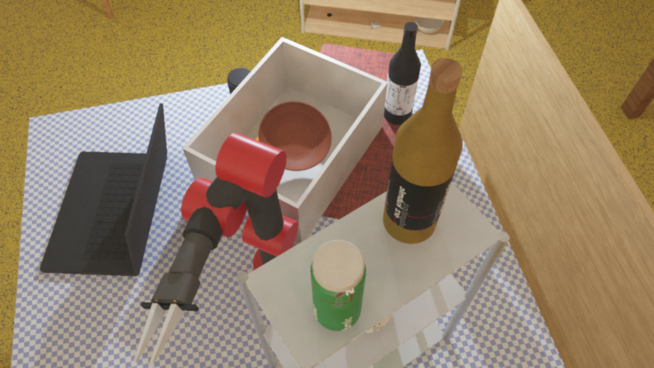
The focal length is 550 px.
Input: Distance of the laptop near (107, 210) from the lens in m? Answer in a sentence.
Output: The laptop near (107, 210) appears at a camera distance of 1.31 metres.
Input: Please report the distance between the lens and the jar near (337, 284). I need it in m. Answer in a sentence.
Output: The camera is separated from the jar near (337, 284) by 0.58 metres.
Input: How far is the laptop near (107, 210) to the bowl near (297, 133) in m? Answer in a sentence.
Output: In the real scene, the laptop near (107, 210) and the bowl near (297, 133) are separated by 0.49 metres, point to point.
